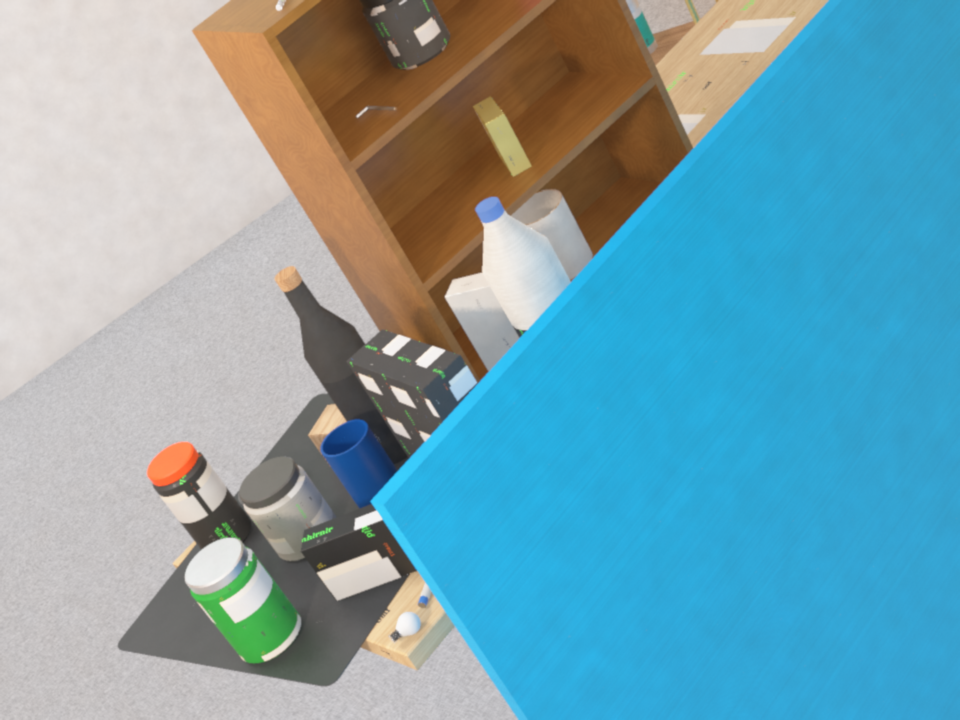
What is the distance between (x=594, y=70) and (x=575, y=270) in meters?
0.290

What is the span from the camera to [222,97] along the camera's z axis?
528.4 centimetres

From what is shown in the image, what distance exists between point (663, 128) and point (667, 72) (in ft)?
1.461

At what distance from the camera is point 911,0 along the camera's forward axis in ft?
6.394

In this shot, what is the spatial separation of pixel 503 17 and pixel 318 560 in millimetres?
737

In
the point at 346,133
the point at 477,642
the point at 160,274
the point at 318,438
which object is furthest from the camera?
the point at 160,274

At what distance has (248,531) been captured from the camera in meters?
2.116

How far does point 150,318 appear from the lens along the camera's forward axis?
17.135 ft

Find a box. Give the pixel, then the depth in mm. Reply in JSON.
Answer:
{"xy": [502, 136], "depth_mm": 2091}

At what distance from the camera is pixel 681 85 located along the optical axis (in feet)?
8.478

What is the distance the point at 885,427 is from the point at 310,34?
0.895 m

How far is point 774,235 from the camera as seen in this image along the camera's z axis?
182.1cm

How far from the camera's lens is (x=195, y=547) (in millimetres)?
2162

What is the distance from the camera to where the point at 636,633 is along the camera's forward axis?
1.736m

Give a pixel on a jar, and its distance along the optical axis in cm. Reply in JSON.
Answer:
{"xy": [283, 504], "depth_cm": 196.8}

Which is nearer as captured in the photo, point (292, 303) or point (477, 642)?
point (477, 642)

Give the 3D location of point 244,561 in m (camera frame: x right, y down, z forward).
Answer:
(-0.274, 0.234, 1.837)

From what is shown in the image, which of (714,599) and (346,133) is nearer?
(714,599)

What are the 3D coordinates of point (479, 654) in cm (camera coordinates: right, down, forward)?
(-0.1, 29.7, 159.4)
